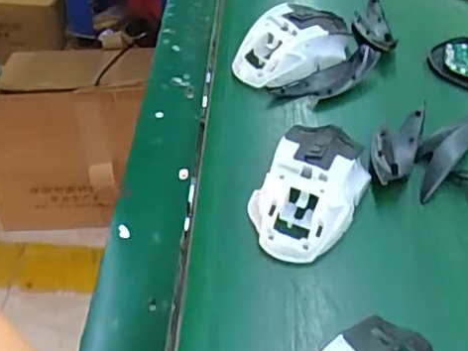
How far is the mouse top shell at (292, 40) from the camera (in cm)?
51.7
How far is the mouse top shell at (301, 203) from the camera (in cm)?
41.0
